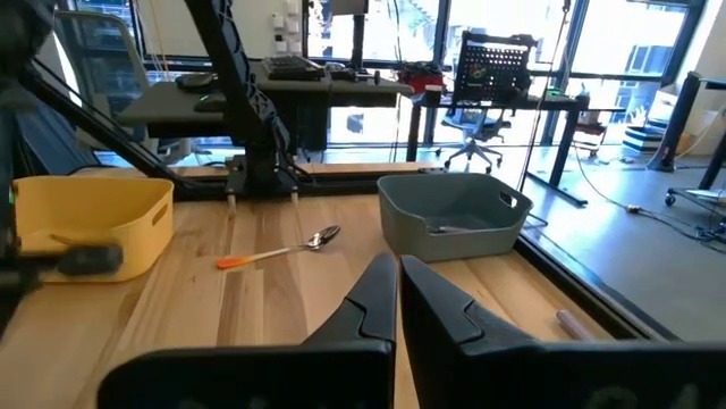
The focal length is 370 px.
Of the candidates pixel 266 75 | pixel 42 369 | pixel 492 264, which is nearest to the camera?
pixel 42 369

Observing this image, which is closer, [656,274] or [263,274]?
[263,274]

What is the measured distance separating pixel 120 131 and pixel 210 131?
38.5cm

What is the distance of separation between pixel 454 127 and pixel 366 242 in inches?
122.88

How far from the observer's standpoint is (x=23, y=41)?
25.8 cm

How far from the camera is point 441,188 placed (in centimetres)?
60.4

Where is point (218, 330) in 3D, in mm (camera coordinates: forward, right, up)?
(366, -152, -126)

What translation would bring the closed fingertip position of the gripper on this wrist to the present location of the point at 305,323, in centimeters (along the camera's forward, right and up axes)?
(27.5, -7.8, -10.6)

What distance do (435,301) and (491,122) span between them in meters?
3.53

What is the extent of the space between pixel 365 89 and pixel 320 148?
8.460 ft

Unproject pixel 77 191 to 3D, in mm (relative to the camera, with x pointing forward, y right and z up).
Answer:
(493, -397, 18)

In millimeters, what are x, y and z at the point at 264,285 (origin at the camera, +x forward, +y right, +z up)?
(435, -125, -96)

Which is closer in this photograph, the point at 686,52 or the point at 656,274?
the point at 656,274

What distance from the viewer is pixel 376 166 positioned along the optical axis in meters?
0.85

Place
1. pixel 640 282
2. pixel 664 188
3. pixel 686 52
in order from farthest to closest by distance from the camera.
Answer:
pixel 686 52
pixel 664 188
pixel 640 282

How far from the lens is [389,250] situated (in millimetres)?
525

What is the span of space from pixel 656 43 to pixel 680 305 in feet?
10.96

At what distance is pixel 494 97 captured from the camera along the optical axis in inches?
91.11

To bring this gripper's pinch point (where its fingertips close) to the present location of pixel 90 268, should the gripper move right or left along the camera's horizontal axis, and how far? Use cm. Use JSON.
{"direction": "left", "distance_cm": 21.7}

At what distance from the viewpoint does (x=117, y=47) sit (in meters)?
2.45

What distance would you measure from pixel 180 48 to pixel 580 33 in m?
3.68

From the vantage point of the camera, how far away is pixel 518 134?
370.0cm

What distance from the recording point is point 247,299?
1.351 feet

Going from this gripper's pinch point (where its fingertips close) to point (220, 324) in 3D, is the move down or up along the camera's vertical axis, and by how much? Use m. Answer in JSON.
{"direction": "down", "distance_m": 0.104}

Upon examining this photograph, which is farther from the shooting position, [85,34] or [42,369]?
[85,34]

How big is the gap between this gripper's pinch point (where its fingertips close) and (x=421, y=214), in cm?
50.7

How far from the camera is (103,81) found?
8.198 ft
